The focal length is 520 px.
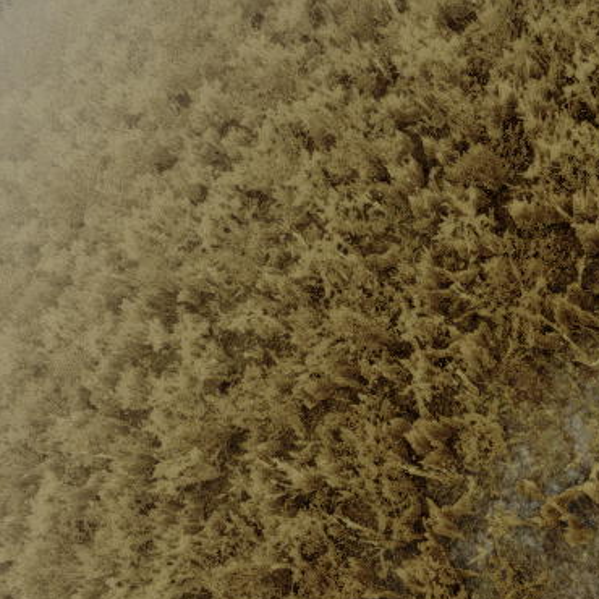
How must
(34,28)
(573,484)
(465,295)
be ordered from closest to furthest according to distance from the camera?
1. (573,484)
2. (465,295)
3. (34,28)

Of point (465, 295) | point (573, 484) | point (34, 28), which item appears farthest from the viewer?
point (34, 28)

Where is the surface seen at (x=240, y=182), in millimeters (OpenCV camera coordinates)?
(-653, -1350, 5791)

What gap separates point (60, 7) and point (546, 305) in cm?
1289

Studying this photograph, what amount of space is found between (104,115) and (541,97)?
7.30m

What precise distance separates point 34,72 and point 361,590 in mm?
12119

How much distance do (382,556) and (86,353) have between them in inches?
160

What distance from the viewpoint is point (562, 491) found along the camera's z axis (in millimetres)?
3078

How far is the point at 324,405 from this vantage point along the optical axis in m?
4.43

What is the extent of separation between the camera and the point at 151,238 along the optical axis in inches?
260

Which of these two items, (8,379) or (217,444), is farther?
(8,379)

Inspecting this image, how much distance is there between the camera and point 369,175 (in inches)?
183

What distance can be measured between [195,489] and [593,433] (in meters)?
3.37

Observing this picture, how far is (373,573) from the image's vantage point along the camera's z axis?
3683 millimetres

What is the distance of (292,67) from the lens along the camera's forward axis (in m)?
5.61

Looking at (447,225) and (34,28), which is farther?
(34,28)

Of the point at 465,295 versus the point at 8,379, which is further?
the point at 8,379

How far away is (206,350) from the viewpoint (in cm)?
525

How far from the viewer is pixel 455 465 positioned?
11.8 feet

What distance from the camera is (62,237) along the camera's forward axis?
7664 millimetres

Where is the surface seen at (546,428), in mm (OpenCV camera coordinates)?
(1574, 800, 3290)

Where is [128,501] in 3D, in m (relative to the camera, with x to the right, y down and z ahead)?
(-1.40, 1.63, 4.62)

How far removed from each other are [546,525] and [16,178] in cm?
951
